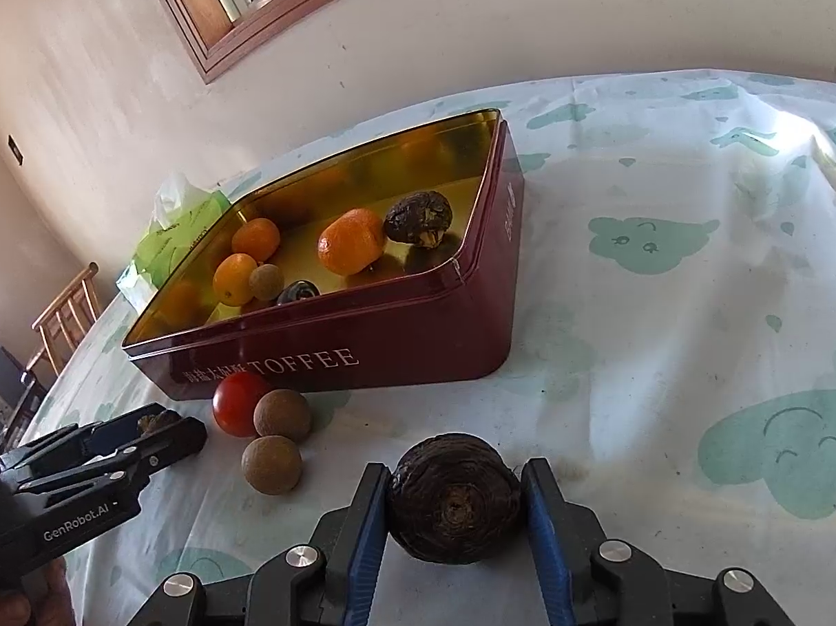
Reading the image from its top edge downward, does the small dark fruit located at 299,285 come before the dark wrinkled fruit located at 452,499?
Yes

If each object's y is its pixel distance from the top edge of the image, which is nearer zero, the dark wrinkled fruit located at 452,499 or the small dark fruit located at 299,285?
The small dark fruit

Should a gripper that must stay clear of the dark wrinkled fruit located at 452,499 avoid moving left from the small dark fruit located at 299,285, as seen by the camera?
No

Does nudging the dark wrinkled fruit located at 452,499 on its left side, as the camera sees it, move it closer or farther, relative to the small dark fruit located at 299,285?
Farther

